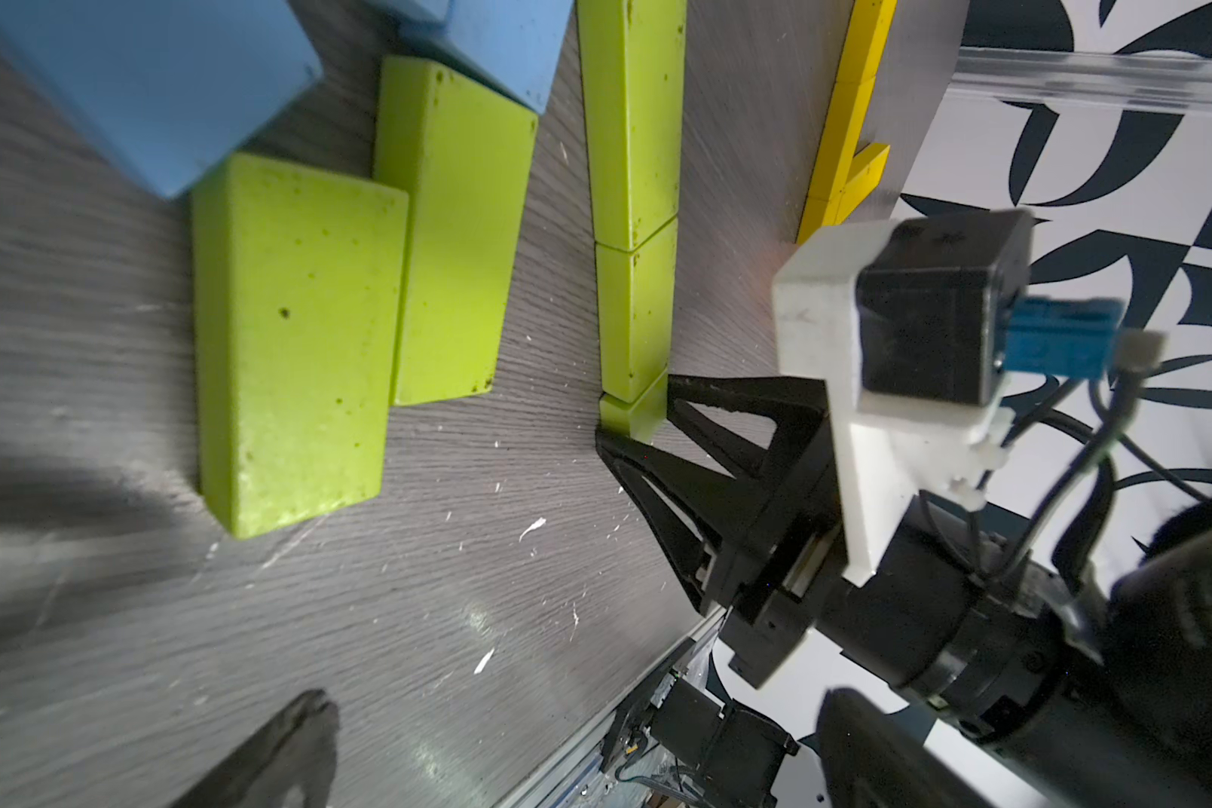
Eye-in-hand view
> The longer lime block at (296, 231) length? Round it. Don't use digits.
Six centimetres
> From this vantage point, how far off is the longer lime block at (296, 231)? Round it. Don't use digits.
Eight centimetres
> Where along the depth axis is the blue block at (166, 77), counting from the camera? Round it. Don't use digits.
Six centimetres
